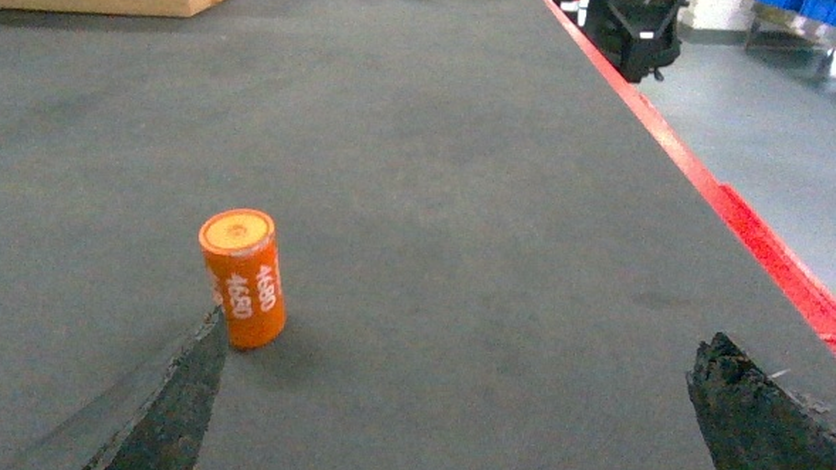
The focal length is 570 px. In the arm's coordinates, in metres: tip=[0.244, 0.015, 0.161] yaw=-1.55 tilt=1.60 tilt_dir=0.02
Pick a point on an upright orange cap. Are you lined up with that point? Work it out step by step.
Upright orange cap: at (243, 279)
Spot straight below the gripper: below the picture
Gap right in the picture ≈ -0.101 m
Gap up in the picture ≈ 0.201 m
Picture right, in the arm's axes = (cos(yaw), sin(yaw)) = (cos(-1.55), sin(-1.55)) = (0.021, -1.000)
Picture up, in the arm's axes = (-sin(yaw), cos(yaw)) = (1.000, 0.021)
Move = gap right × picture right + gap up × picture up = -0.101 × (0.021, -1.000) + 0.201 × (1.000, 0.021) = (0.199, 0.105) m
Target = tip + move = (0.244, 0.015) + (0.199, 0.105) = (0.443, 0.120) m
Length of the move = √(0.199² + 0.105²) = 0.225 m
Lined up (within 0.02 m)? 0.225 ≥ 0.02, so no
